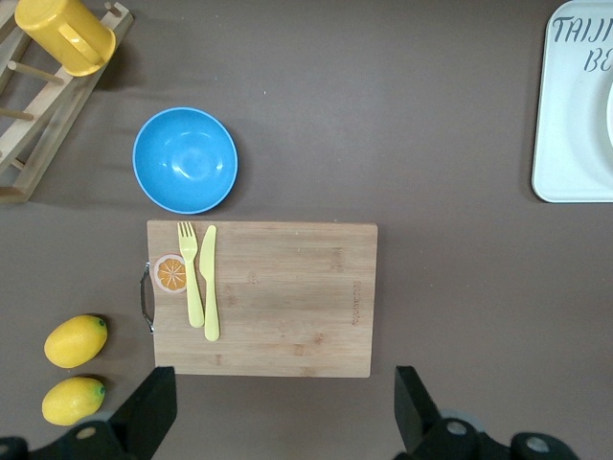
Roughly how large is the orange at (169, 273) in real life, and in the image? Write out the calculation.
Real size ≈ 5.7 cm
Endpoints: (169, 254), (169, 292)
Size in pixels = 292 − 254 = 38 px
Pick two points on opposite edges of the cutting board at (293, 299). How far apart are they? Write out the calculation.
Real size ≈ 32.0 cm
Endpoints: (154, 296), (372, 301)
Size in pixels = √((372 − 154)² + (301 − 296)²) = 218 px
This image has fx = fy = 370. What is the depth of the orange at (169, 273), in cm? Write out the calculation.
Depth = focal length × real size ÷ size in pixels = 370 × 5.7 ÷ 38 = 55.5 cm
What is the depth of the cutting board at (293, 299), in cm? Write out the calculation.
Depth = focal length × real size ÷ size in pixels = 370 × 32.0 ÷ 218 = 54.3 cm
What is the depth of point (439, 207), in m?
0.54
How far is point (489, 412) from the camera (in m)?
0.59
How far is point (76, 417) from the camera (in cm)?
53.7
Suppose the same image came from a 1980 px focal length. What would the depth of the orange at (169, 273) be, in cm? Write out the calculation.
Depth = focal length × real size ÷ size in pixels = 1980 × 5.7 ÷ 38 = 297.0 cm
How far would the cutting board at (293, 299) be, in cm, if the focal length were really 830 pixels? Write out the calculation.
Depth = focal length × real size ÷ size in pixels = 830 × 32.0 ÷ 218 = 121.8 cm
